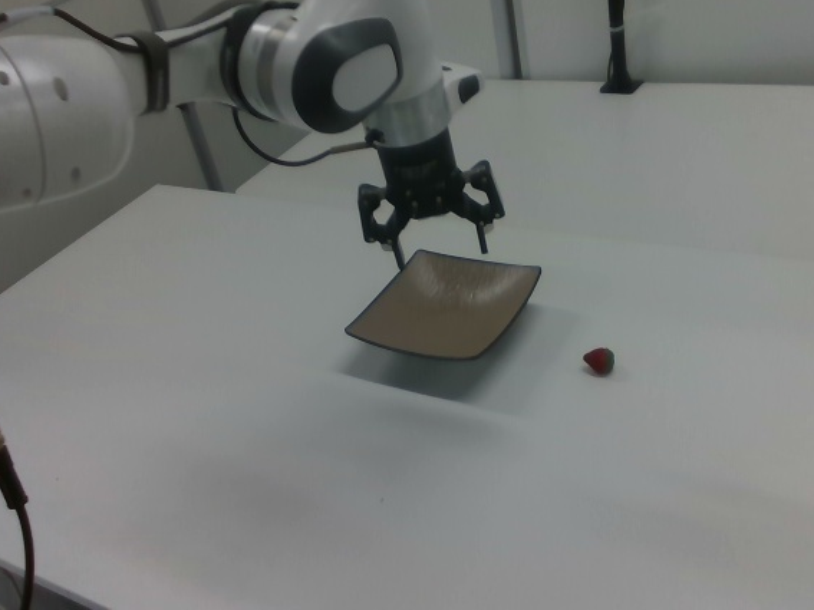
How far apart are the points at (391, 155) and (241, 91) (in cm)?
15.9
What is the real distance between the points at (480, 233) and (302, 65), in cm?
30.6
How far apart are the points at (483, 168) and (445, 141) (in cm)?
5.8
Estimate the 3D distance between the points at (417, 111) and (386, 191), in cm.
11.8
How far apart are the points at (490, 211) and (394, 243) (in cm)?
10.9
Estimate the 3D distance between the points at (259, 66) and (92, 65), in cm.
17.6
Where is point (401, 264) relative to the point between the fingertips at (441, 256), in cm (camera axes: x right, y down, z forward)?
-4.4, 0.9, -0.8
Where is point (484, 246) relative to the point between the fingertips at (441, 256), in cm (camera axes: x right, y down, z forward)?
4.6, -1.1, -2.0
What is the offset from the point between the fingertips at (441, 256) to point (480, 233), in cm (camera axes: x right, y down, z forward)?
4.1, -2.4, -3.1
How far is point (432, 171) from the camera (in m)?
0.850
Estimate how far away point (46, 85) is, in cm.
53.8
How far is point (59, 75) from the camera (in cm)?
54.6
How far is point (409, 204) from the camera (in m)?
0.891
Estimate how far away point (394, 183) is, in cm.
86.5
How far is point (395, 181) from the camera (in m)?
0.861
